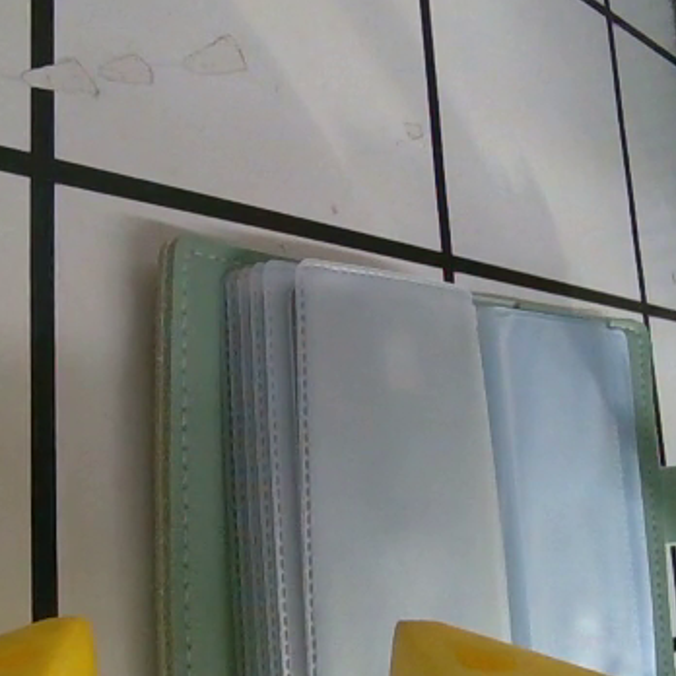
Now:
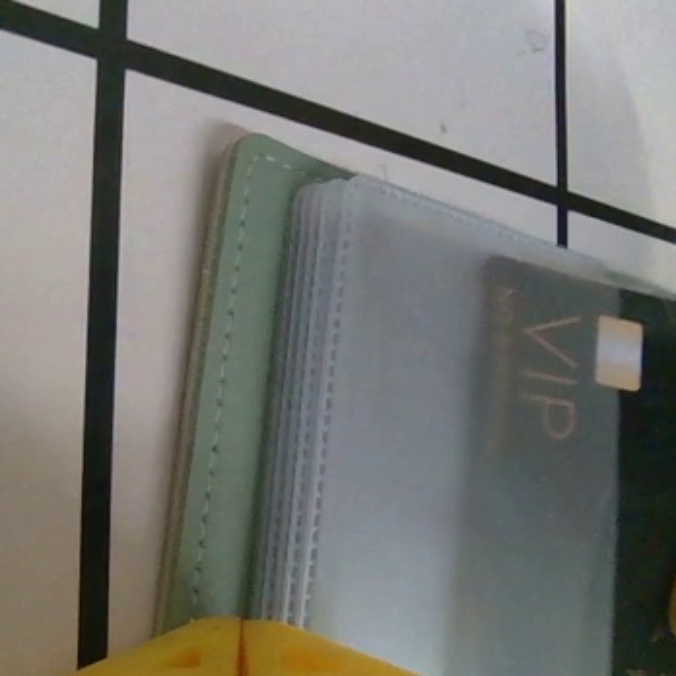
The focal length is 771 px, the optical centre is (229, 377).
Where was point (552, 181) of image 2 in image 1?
[437, 248]
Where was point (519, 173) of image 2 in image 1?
[407, 243]
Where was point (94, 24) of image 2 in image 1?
[26, 148]
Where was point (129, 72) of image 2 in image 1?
[57, 186]
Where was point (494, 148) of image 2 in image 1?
[383, 224]
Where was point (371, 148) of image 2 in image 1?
[272, 232]
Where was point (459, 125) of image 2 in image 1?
[349, 207]
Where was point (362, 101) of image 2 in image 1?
[261, 194]
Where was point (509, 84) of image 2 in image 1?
[393, 169]
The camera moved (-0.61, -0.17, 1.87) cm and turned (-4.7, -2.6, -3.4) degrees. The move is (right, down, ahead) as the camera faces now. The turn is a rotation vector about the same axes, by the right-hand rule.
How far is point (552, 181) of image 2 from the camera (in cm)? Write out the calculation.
Same point in image 1: (437, 248)
Lens distortion: small
Corrected for the turn = (437, 248) rotated by (4.7, 2.6, 3.4) degrees = (488, 194)
Disparity in x = 488 - 552 = -64 px
Pixels from centre = 488 - 229 = 259 px
Depth = (focal length · move right - pixels from centre · move ahead) / disparity = (771 · (-0.61) - 259 · 1.87) / (-64) = (-470.31 - 484.33) / (-64) = -954.64 / (-64) = 14.9 cm
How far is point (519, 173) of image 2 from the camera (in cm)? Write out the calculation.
Same point in image 1: (407, 243)
Lens distortion: small
Corrected for the turn = (407, 243) rotated by (4.7, 2.6, 3.4) degrees = (458, 187)
Disparity in x = 458 - 519 = -61 px
Pixels from centre = 458 - 229 = 229 px
Depth = (focal length · move right - pixels from centre · move ahead) / disparity = (771 · (-0.61) - 229 · 1.87) / (-61) = (-470.31 - 428.23) / (-61) = -898.54 / (-61) = 14.7 cm
